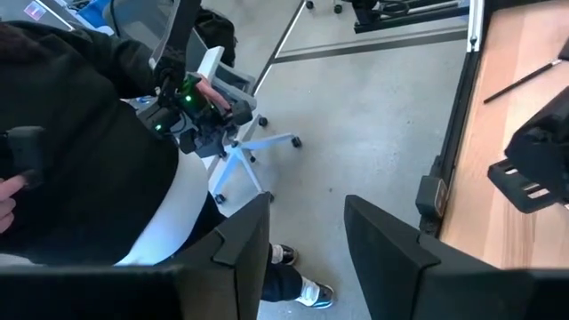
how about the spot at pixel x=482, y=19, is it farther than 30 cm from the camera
Yes.

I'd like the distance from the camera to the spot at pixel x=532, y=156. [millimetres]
The spot at pixel x=532, y=156 sits about 218 mm away.

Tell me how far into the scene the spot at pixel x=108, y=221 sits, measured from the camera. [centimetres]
About 48.9 cm.

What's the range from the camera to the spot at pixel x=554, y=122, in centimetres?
Its depth is about 19.0 cm.

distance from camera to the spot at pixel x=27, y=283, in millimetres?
About 34 mm.

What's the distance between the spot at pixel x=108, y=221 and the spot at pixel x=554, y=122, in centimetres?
Around 57.8 cm, point to point.

